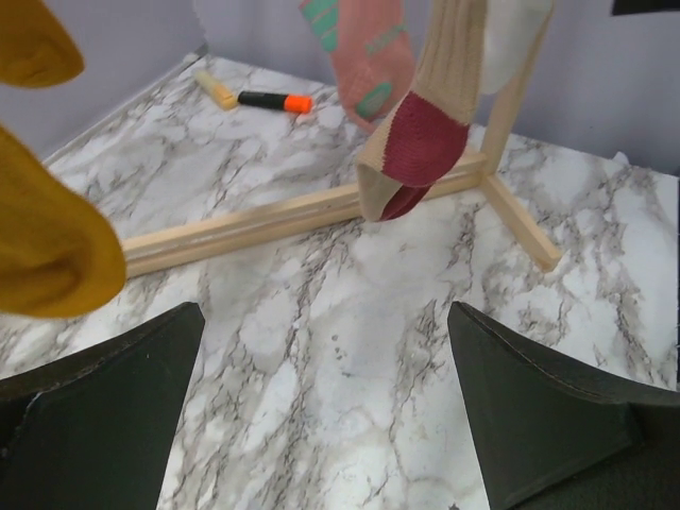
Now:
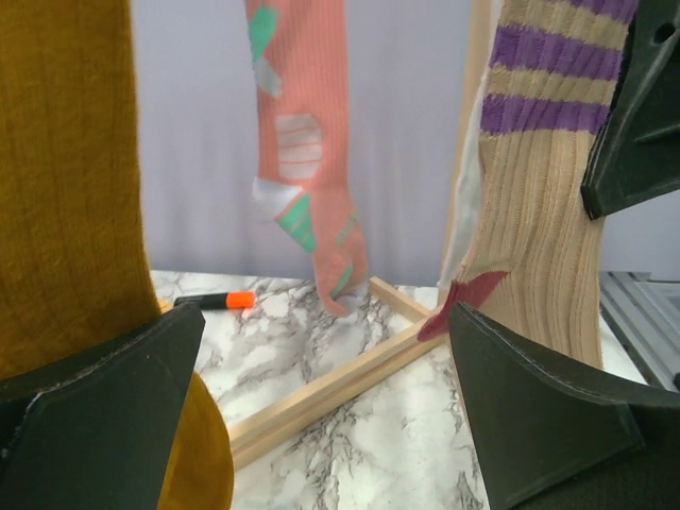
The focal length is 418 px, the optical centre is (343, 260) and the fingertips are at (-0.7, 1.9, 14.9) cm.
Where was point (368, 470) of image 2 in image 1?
[354, 274]
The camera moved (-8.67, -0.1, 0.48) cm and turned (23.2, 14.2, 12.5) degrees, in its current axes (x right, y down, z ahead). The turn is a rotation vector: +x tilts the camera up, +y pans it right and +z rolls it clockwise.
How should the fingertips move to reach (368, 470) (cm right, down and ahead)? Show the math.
In image 1: (354, 274)
Lens distortion: small
Without the rotation = (354, 274) rotated by (-23.2, -14.2, -12.5) degrees = (267, 467)
Shift in x = 267 − 368 = -101 px
Pixels from centre = 267 − 343 = -76 px
Depth = (focal length × move right − pixels from centre × move ahead) ÷ shift = (418 × (-8.67) − (-76) × 0.48) ÷ (-101) = (-3624.06 − (-36.48)) ÷ (-101) = -3587.58 ÷ (-101) = 35.5 cm
Right of the camera = (x − centre x) × depth ÷ focal length = (368 − 343) × 35.5 ÷ 418 = 2.1 cm
Down from the camera = (y − centre y) × depth ÷ focal length = (470 − 260) × 35.5 ÷ 418 = 17.8 cm
Offset = (right, down, depth) − fingertips = (2.1, 17.8, 35.5) − (-0.7, 1.9, 14.9) = (2.8, 15.9, 20.6) cm
Would the fingertips close on that exact spot? no
